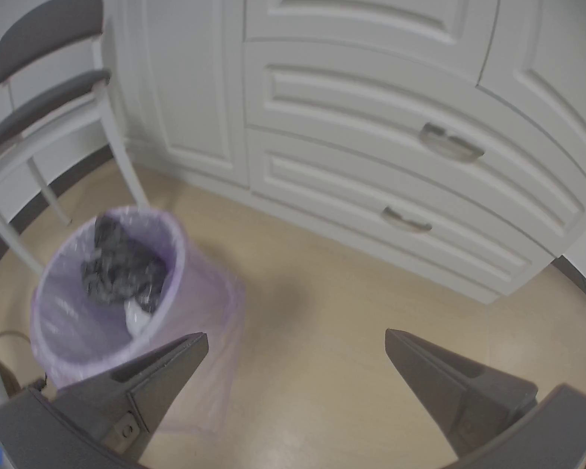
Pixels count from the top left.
(1) How far away does the point at 268,254 sit from the point where this was shot? I need it in centimeters. Number only.
Solution: 48.1
(2) Determine whether the point at 449,143 is located at a distance greater than 20 cm from the camera.
Solution: Yes
(3) Estimate how far from the lens the point at 334,317 is. I need it in centimeters. Number only.
Solution: 38.6
(4) which one is more distant the point at 411,178 or the point at 246,128
Solution: point at 246,128
